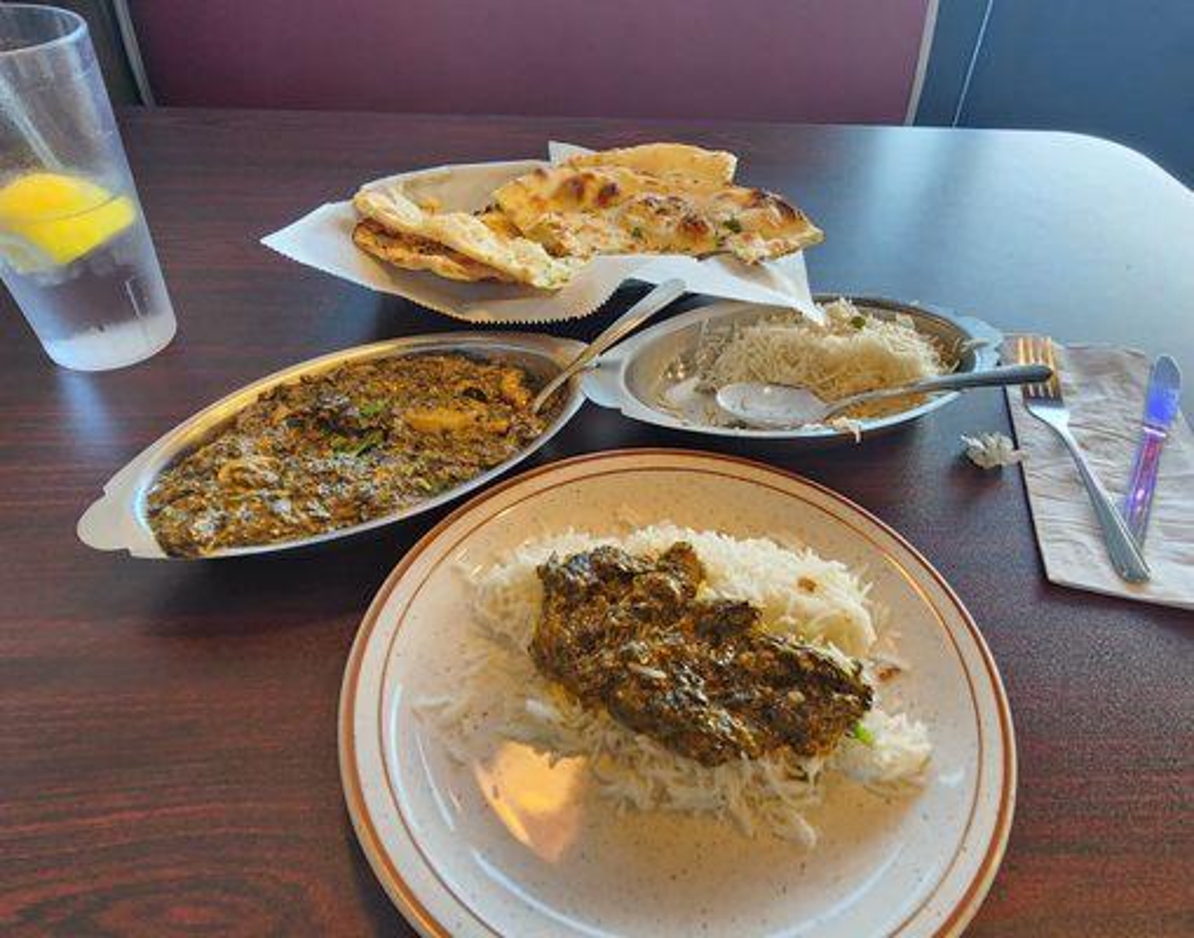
I'm curious how long the naan bread at column 650, row 214 is. Reply in plain English.
Answer:
7.2 inches or so.
Please tell me how long the white parchment paper is. Reply in plain English.
Answer:
Best guess, 11.0 inches.
I'd like the real length of the metal serving spoon at column 819, row 411, please. Reply in plain English.
Answer:
I'd guess 6.1 inches.
From this vantage point, how far off is the metal serving spoon at column 819, row 411? Reply in plain English.
Answer:
20.0 inches.
What depth would a depth sensor at the camera report for the white parchment paper? Reply in plain English.
Answer:
Roughly 21.6 inches from the viewpoint.
